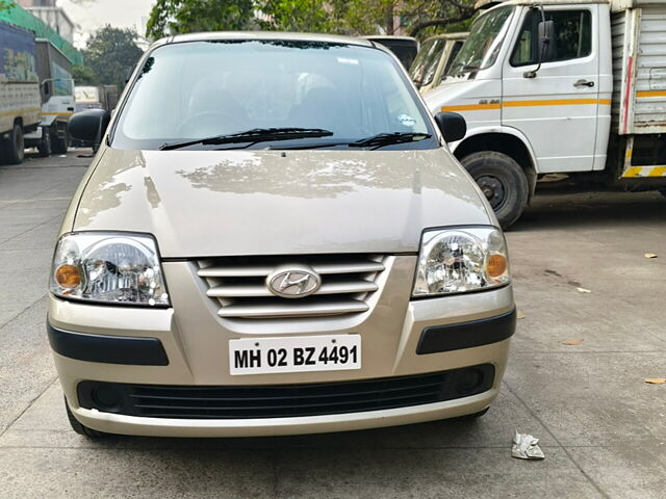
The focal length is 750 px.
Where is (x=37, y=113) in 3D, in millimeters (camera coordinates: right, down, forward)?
(-8047, -3704, 20453)

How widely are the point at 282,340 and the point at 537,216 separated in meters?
7.47

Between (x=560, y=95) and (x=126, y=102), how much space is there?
5.46 meters

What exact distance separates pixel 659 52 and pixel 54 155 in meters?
19.3

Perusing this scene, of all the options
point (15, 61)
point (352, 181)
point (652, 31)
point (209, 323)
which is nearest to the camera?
point (209, 323)

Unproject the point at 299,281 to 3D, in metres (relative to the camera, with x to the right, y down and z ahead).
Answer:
(-0.11, 0.10, 2.41)

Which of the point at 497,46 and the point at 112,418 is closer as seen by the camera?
the point at 112,418

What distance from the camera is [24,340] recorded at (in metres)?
4.38

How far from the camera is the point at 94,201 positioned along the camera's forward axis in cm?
276

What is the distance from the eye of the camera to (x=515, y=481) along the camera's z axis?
2760 mm

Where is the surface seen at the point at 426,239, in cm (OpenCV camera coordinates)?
(32, -3, 258)

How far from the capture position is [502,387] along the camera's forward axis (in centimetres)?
367

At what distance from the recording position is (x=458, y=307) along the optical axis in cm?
255

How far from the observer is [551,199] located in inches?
436

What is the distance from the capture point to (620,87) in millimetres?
7805

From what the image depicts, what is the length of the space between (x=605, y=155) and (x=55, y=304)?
6846mm

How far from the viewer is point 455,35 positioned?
11.1 metres

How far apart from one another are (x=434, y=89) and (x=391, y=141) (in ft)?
16.8

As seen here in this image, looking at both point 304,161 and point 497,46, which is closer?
point 304,161

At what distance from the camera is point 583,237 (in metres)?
7.76

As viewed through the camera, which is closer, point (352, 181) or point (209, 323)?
point (209, 323)

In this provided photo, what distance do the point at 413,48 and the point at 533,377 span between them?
40.0 feet

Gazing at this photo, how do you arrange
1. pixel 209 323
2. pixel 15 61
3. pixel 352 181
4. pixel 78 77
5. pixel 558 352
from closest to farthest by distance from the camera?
pixel 209 323 < pixel 352 181 < pixel 558 352 < pixel 15 61 < pixel 78 77
